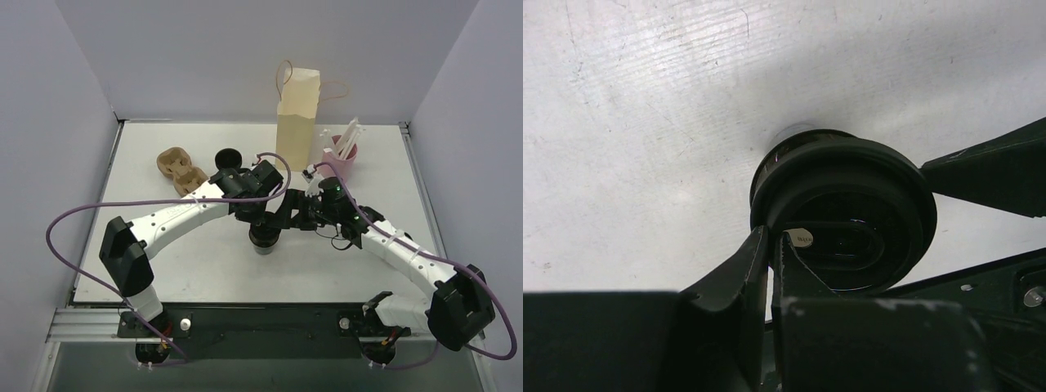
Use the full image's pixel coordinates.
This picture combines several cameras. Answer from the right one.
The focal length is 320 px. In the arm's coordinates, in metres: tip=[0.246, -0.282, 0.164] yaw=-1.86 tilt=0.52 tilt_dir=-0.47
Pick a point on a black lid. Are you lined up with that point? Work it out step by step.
Black lid: at (866, 184)
Where the gripper would land: (763, 158)
Offset right in the picture ≈ 0.037 m
Offset up in the picture ≈ 0.030 m, after correcting for the viewing angle (in raw pixels, the point is below the landing spot)
Picture right, in the arm's axes = (cos(yaw), sin(yaw)) = (cos(-1.86), sin(-1.86)) = (-0.285, -0.958)
Picture up, in the arm's axes = (-sin(yaw), cos(yaw)) = (0.958, -0.285)
Move = offset right * picture right + offset up * picture up = 0.037 * (-0.285, -0.958) + 0.030 * (0.958, -0.285) = (0.018, -0.044) m
New position = tip + move = (0.246, -0.282) + (0.018, -0.044) = (0.264, -0.326) m
Distance to move = sqrt(0.018^2 + (-0.044)^2) = 0.048 m
Lined up (within 0.02 m)? 0.048 >= 0.02, so no
